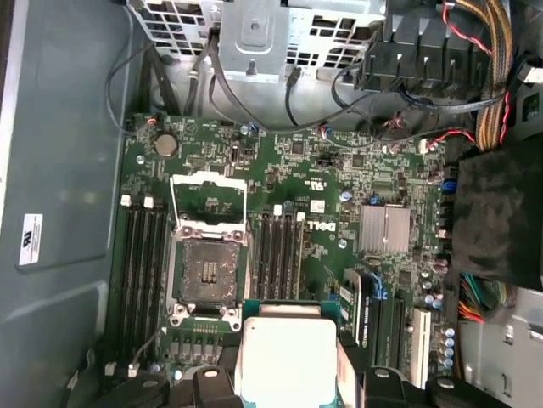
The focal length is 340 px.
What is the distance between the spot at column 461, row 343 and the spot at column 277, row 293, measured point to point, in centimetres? Just about 17.9cm.
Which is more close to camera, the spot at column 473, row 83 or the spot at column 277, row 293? The spot at column 473, row 83 is closest.
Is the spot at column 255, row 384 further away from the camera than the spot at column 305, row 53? nope
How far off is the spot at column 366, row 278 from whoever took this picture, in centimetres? About 25.0cm from the camera.
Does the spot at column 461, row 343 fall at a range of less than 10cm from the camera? nope
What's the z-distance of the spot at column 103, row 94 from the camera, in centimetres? The depth is 27.4cm.
